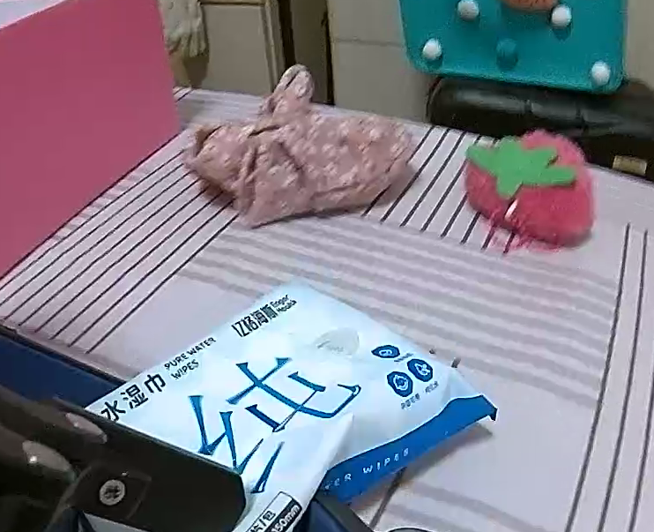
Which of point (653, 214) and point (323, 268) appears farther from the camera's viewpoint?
point (653, 214)

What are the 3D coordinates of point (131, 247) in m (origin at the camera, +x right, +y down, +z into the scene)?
(-0.090, -0.010, 0.297)

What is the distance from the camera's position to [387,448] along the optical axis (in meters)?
0.164

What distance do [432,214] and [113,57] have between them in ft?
0.603

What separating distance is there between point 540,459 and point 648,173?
717mm

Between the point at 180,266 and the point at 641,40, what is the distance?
89.9 cm

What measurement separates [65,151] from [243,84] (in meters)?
1.058

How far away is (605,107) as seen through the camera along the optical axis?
0.794 metres

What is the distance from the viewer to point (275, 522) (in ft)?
0.429

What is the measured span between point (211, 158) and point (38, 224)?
0.298ft

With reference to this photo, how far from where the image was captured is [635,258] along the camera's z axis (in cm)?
29.1

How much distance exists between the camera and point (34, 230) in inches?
11.69

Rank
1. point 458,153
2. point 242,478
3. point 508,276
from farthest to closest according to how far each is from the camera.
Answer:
point 458,153 > point 508,276 > point 242,478

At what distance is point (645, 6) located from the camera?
33.81 inches

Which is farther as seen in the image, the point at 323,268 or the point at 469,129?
the point at 469,129

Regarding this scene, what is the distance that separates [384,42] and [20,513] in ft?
3.489

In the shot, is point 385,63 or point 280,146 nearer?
point 280,146

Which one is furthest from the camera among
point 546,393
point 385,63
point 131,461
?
point 385,63

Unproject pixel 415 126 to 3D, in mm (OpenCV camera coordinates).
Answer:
(57, -87, 406)

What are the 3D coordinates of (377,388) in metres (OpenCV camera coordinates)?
(0.013, 0.031, 0.166)

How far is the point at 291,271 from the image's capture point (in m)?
0.280

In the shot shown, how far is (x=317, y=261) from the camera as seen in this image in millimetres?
286

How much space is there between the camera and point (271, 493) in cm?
13.4
